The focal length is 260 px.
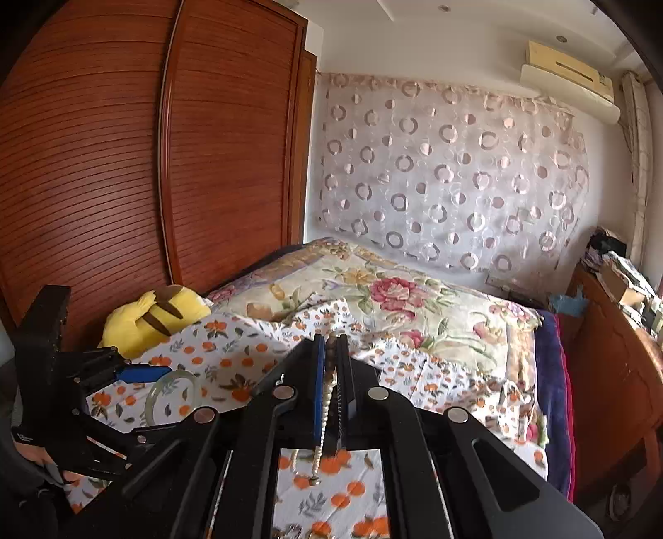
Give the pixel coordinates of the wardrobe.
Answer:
(103, 166)

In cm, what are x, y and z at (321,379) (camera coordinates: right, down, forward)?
(-0.3, 3.7, 8.9)

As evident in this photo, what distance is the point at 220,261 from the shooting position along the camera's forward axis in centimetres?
106.7

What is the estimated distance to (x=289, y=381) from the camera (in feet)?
0.284

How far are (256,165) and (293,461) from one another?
115.2 cm

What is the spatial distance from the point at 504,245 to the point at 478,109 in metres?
1.056

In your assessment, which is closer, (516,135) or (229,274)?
(229,274)

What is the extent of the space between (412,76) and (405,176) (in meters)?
0.885

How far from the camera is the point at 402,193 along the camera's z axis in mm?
1910

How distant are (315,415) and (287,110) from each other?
1379 millimetres

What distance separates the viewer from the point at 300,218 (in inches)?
92.78

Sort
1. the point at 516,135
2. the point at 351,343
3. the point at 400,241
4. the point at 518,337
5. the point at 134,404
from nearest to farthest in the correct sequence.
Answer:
1. the point at 134,404
2. the point at 351,343
3. the point at 518,337
4. the point at 516,135
5. the point at 400,241

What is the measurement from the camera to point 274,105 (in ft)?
3.287

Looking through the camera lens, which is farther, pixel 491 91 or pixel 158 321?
pixel 491 91

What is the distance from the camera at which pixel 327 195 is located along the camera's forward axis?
2249 mm

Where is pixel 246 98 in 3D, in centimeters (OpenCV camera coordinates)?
(-36.1, -77.8, 85.3)

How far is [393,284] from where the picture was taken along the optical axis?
121.8 cm

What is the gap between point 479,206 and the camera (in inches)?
64.25
